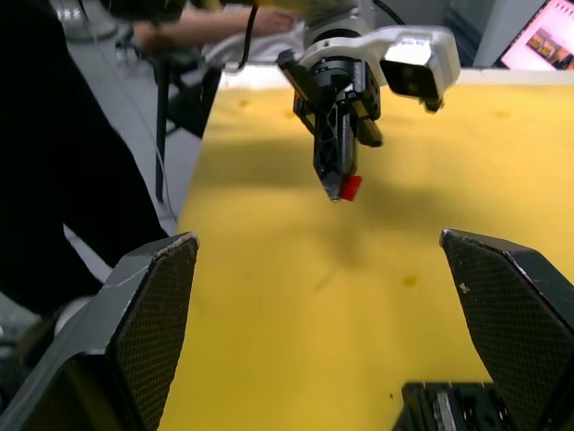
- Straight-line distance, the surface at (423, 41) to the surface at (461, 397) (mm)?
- approximately 223 millimetres
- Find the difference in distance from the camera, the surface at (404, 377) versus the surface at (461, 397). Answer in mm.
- approximately 38 millimetres
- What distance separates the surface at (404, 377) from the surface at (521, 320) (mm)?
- approximately 170 millimetres
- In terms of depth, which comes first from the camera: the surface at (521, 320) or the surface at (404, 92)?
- the surface at (521, 320)
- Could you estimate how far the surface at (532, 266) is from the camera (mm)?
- approximately 72 millimetres
